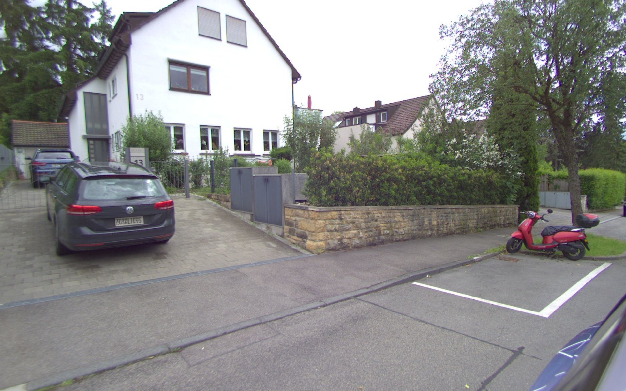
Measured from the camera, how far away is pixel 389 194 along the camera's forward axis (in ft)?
27.8

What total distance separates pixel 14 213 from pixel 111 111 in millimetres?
12232

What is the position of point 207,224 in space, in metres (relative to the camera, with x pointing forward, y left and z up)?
(8.16, 2.56, -0.78)

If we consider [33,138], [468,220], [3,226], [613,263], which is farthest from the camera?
[33,138]

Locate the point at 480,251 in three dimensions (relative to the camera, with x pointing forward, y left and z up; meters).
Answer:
(7.87, -4.17, -1.40)

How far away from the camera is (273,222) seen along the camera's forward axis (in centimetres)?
808

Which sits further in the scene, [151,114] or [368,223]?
[151,114]

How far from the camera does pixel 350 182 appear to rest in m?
7.56

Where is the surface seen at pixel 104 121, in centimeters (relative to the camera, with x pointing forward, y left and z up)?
(1946, 1226, 406)

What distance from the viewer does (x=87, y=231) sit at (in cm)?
491

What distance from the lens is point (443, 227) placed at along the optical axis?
33.5 feet

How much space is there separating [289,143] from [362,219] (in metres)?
3.54

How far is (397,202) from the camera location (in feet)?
31.1

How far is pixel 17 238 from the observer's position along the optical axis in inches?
243

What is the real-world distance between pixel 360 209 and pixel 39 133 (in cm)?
2810

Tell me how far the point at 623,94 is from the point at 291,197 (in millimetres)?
8189

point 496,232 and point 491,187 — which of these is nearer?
point 496,232

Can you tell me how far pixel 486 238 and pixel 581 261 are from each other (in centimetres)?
279

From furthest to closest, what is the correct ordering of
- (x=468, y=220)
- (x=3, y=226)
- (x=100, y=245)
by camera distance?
(x=468, y=220)
(x=3, y=226)
(x=100, y=245)

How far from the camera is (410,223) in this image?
895 centimetres

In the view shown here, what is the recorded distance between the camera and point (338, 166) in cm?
735

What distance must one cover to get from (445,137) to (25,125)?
99.0ft

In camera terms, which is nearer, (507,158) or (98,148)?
(507,158)
